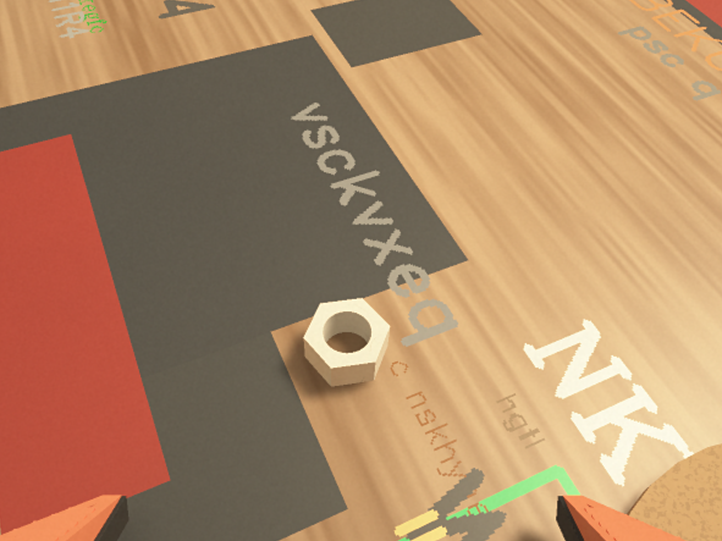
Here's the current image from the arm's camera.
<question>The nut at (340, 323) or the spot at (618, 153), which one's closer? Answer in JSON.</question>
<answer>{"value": "nut at (340, 323)"}</answer>
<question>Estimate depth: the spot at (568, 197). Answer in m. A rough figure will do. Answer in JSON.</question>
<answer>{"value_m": 0.18}</answer>
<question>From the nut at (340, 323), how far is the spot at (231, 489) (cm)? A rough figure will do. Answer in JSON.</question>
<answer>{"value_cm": 4}</answer>
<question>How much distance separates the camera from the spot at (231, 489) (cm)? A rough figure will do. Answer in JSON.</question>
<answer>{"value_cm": 13}</answer>
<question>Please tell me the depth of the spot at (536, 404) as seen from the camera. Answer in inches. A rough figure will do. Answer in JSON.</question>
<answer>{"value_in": 5}</answer>
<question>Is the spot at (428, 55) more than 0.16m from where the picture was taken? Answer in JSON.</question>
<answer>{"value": true}</answer>
